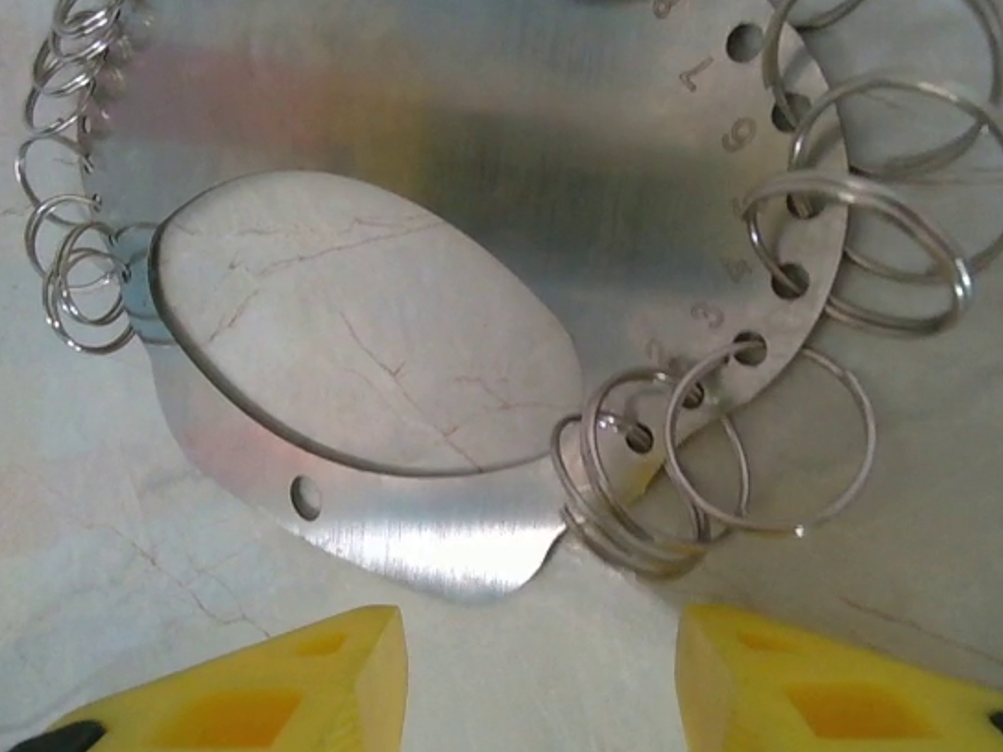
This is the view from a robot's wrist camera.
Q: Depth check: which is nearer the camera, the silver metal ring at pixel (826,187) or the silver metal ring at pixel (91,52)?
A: The silver metal ring at pixel (826,187), by the look of it.
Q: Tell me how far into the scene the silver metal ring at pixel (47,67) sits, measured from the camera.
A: About 7.2 inches from the camera.
